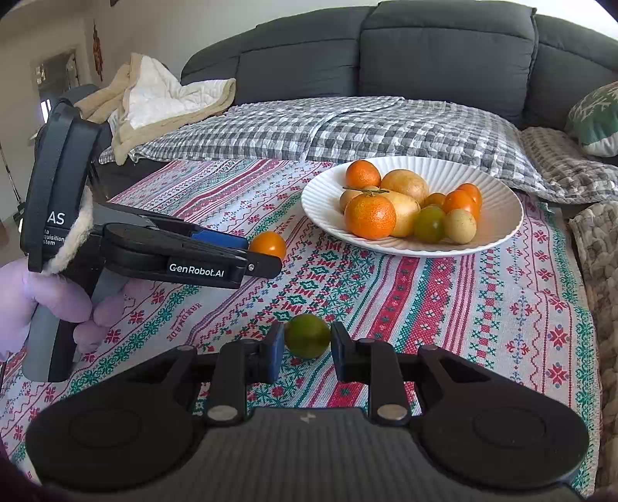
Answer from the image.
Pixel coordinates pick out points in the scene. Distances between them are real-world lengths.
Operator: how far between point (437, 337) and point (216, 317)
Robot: 158 millimeters.
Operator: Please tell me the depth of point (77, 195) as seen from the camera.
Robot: 104 millimeters.
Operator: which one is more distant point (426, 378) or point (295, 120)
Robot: Point (295, 120).
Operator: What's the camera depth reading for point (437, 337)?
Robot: 164 millimeters.
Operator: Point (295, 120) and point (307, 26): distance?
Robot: 789 millimeters.
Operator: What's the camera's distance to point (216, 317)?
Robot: 208 millimeters.
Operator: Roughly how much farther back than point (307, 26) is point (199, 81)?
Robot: 355 millimeters.
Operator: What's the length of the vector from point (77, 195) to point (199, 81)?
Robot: 1524 millimeters.
